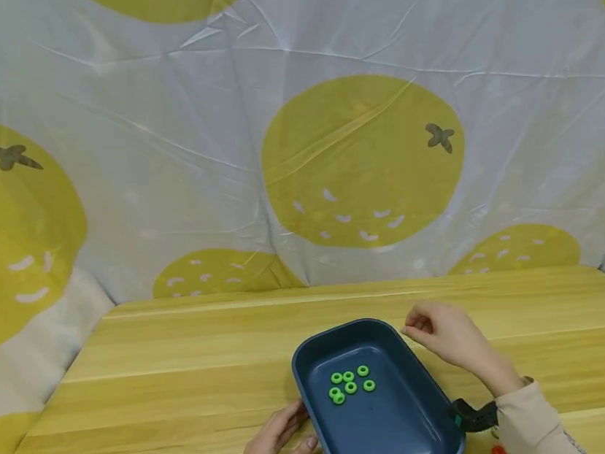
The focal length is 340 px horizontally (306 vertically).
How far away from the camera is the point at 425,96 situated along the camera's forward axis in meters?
0.476

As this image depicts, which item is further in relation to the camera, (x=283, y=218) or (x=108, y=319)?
(x=108, y=319)

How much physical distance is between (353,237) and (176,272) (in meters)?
0.333

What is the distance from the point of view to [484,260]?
2.170 ft

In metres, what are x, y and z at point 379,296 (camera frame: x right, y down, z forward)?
(0.147, 0.150, 0.648)

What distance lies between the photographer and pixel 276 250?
65.8cm

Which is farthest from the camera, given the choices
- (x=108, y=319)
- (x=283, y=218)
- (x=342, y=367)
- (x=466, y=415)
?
(x=108, y=319)

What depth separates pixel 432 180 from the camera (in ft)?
1.827

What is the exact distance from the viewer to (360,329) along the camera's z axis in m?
0.522

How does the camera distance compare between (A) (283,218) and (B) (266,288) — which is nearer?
(A) (283,218)

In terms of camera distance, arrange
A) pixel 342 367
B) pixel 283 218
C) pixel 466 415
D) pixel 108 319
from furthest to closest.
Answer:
pixel 108 319, pixel 283 218, pixel 342 367, pixel 466 415

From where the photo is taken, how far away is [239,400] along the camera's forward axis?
1.697ft

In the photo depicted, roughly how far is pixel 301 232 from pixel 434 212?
0.241 m

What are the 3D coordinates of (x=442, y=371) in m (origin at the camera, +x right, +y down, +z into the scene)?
(0.209, 0.244, 0.485)

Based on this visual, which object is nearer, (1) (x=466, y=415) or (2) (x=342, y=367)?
(1) (x=466, y=415)

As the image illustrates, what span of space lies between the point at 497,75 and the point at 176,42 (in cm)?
41.3

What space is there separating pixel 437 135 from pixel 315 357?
41.9 cm

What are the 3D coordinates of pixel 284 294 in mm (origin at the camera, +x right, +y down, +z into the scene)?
(-34, 151, 700)

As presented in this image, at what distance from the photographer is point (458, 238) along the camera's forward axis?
62.6cm

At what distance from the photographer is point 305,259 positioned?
0.662 meters

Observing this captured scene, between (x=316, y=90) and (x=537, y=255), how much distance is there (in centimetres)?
57.3

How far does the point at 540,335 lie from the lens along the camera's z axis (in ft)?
1.590

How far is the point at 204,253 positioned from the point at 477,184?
499 millimetres
